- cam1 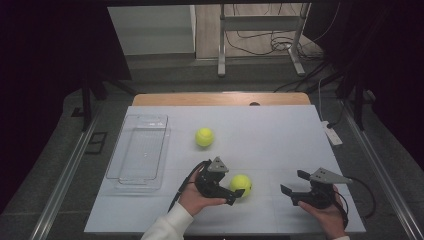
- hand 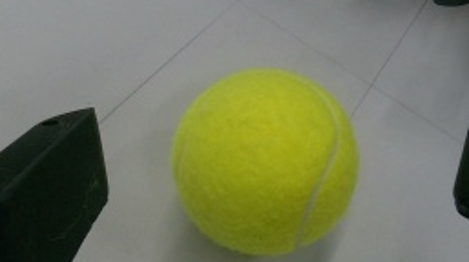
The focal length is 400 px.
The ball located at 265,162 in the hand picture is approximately 6.2 cm in width.
